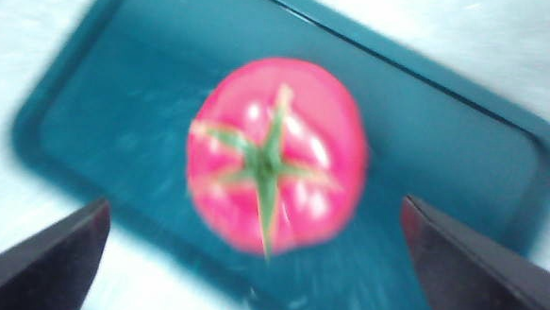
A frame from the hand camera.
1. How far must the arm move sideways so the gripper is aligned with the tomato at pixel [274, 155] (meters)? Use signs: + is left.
-0.006
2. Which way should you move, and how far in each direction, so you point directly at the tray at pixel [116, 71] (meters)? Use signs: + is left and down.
(0.077, -0.006)
